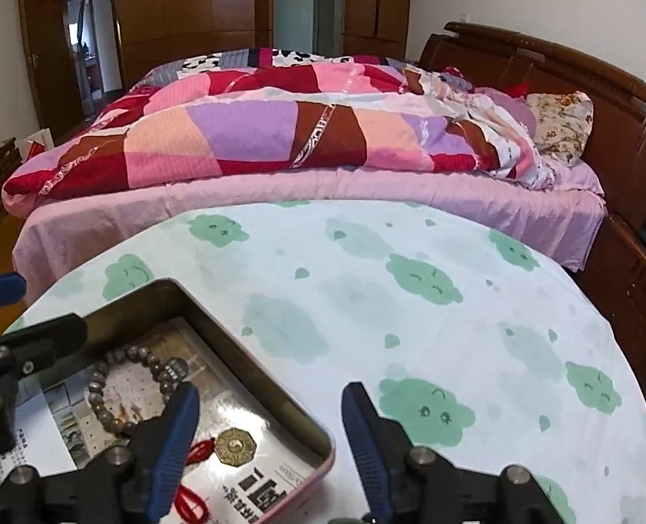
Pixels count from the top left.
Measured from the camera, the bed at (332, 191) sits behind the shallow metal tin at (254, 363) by 0.599 meters.
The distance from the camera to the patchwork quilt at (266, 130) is 0.719 meters.
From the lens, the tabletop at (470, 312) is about 0.256 meters away.
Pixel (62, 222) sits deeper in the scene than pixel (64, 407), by 0.440 meters.
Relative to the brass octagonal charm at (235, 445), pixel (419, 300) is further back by 0.102 meters.
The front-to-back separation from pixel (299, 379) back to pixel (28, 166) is 0.392 meters.
